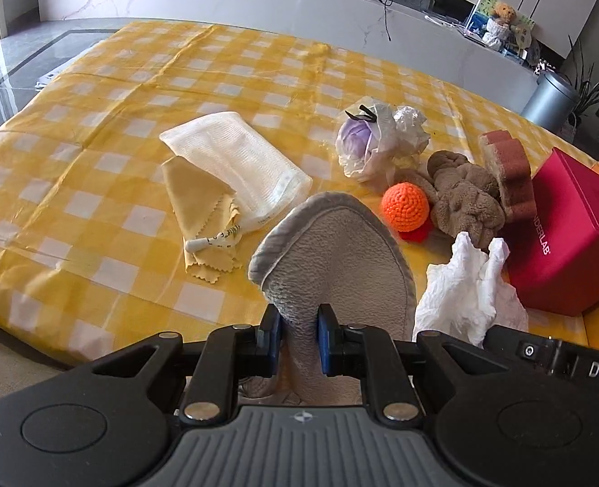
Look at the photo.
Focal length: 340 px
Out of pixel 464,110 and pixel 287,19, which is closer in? Pixel 464,110.
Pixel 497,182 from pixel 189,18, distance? 71.0 inches.
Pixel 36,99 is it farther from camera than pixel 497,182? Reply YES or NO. YES.
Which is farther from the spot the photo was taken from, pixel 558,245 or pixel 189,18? Pixel 189,18.
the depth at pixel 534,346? 6.1 inches.
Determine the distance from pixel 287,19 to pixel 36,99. 58.0 inches.
